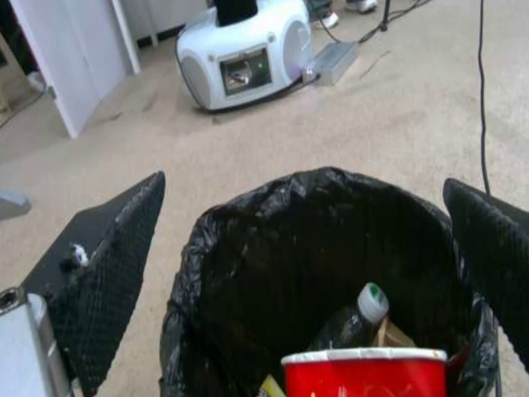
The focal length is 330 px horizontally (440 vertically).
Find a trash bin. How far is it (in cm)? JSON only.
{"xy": [285, 254], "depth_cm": 38.7}
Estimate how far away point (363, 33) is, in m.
1.475
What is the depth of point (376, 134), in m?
0.928
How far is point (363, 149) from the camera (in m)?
0.893
